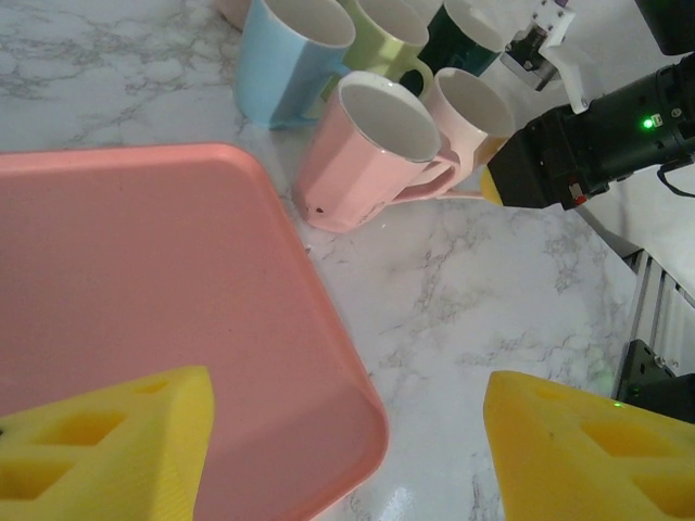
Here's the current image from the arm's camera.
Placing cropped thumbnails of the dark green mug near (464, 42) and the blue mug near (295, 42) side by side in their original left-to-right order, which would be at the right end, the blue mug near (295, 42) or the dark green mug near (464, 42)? The dark green mug.
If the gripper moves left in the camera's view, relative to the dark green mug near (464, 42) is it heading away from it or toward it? Away from it.
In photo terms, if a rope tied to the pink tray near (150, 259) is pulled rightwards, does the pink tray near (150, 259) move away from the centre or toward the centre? Toward the centre.
